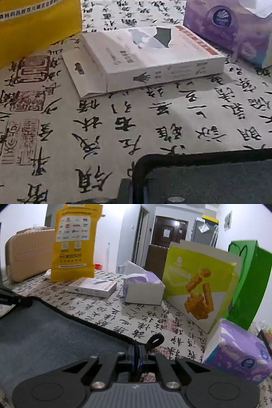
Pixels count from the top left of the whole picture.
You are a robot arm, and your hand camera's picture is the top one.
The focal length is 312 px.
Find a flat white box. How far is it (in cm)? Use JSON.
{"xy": [144, 61], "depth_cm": 29.6}
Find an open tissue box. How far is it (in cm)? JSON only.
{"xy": [244, 23], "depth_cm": 33.6}
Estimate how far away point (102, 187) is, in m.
0.204
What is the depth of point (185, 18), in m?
0.413
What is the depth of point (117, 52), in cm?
30.9
